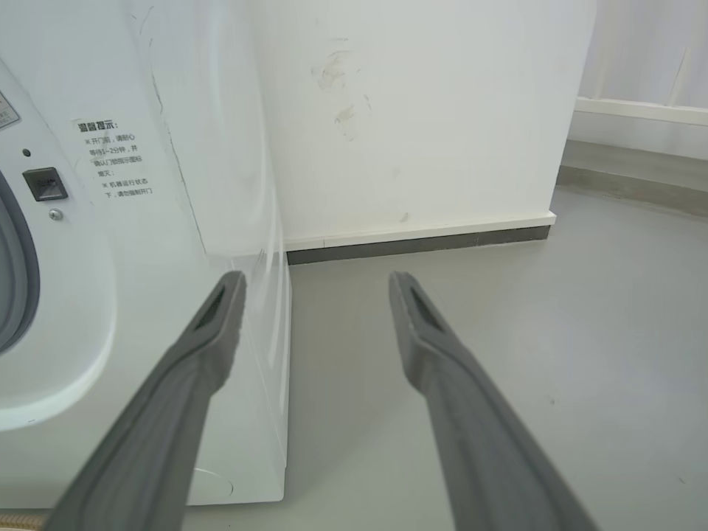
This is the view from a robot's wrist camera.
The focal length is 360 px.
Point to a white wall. (431, 110)
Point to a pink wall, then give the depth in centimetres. I don't see the pink wall anywhere in the frame.
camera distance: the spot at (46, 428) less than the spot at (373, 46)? Yes.
